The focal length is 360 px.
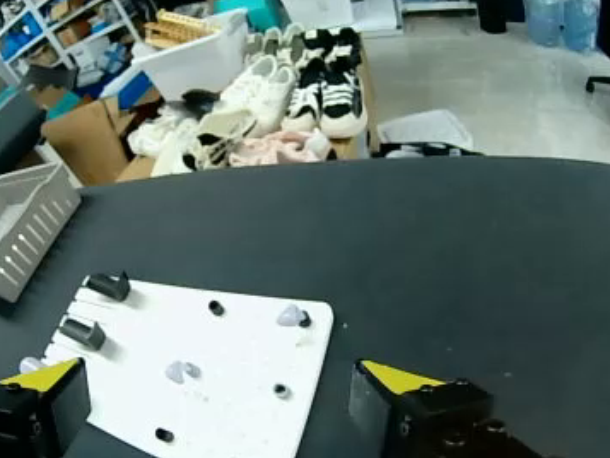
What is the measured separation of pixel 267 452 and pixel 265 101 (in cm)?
86.8

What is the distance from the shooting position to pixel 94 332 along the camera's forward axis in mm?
284

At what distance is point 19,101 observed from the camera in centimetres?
107.9

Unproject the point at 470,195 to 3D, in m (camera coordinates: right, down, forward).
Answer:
(0.169, -0.033, 0.337)

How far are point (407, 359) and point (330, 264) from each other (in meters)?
0.113

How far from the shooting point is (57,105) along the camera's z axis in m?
2.465

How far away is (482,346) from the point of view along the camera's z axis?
0.242m

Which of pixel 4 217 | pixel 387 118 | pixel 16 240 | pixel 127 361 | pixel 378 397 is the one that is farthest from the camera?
pixel 387 118

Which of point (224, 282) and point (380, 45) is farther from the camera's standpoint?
point (380, 45)

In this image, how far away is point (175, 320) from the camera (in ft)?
1.020

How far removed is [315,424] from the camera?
0.234 metres

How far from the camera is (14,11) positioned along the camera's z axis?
2625mm

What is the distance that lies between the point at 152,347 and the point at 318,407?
0.161 meters

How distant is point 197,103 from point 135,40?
9.131 ft

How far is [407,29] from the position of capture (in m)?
2.464

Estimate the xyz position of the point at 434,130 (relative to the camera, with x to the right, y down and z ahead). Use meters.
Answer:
(0.610, -0.438, 1.539)

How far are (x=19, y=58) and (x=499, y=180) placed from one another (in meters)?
5.227

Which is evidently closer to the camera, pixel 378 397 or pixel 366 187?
pixel 378 397

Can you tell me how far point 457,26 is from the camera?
2331mm

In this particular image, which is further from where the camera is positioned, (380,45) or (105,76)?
(105,76)

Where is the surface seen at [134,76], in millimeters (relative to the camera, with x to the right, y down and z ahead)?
(-1051, -1005, 1978)

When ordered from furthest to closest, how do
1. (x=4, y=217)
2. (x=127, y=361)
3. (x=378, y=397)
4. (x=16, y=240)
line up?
1. (x=4, y=217)
2. (x=16, y=240)
3. (x=127, y=361)
4. (x=378, y=397)

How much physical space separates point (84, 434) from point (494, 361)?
1.166 ft
